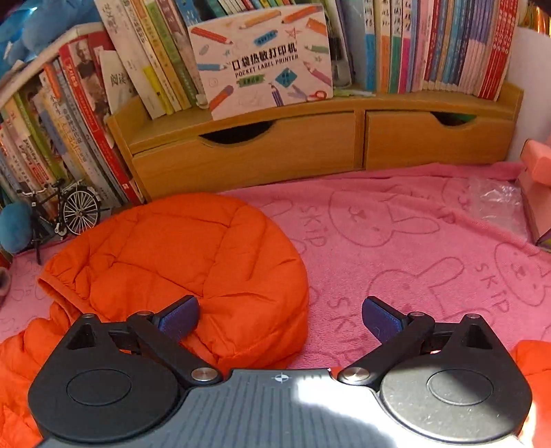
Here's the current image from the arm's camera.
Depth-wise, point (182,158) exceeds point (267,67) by 48 millimeters.
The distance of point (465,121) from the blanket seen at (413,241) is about 173 millimeters.
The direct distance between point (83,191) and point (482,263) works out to 459 millimeters.
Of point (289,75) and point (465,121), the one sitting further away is point (465,121).
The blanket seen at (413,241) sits 205 millimeters from the camera.
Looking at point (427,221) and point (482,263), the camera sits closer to point (482,263).
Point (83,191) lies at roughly 266 millimeters from the camera.
